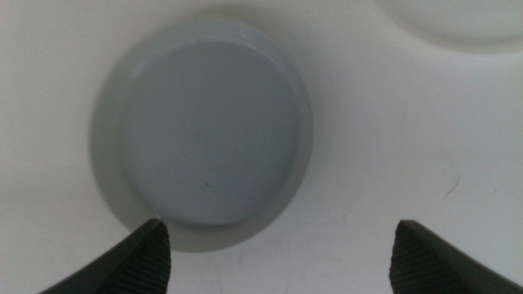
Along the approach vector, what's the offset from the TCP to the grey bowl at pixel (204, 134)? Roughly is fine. About 19 cm, forward only.
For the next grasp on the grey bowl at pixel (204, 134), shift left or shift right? I'm going with left.
